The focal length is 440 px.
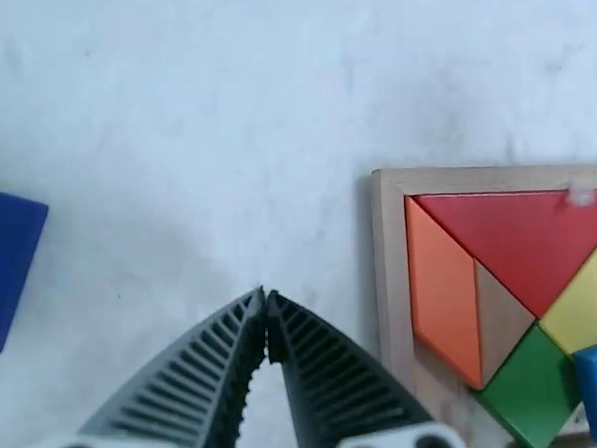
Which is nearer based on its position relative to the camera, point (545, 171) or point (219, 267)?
point (219, 267)

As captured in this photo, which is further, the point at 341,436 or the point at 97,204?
the point at 97,204

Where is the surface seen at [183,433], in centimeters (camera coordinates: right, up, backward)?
(-2.0, -3.7, -8.0)

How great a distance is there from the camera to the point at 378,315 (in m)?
0.158

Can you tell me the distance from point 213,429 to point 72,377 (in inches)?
3.12

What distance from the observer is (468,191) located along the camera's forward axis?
0.530 ft

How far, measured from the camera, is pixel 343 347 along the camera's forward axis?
0.334 feet

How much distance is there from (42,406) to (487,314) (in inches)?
5.90

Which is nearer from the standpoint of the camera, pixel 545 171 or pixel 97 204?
pixel 97 204

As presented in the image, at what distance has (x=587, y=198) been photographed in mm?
172

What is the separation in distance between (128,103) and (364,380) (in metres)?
0.112

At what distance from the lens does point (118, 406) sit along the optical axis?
0.084 meters

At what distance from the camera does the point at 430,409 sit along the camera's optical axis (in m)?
0.161

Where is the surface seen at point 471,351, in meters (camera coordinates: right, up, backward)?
(0.061, -0.045, -0.159)

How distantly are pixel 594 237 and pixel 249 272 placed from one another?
13.2cm

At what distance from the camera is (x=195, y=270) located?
0.147 m

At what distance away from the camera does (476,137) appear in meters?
0.170

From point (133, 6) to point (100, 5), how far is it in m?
0.010

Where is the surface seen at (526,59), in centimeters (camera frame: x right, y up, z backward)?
(9.0, 6.5, -17.6)

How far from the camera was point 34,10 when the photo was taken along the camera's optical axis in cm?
14.0

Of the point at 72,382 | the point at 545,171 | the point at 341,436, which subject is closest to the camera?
the point at 341,436

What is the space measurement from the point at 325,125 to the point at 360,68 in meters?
0.025

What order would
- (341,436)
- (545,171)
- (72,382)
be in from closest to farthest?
(341,436)
(72,382)
(545,171)
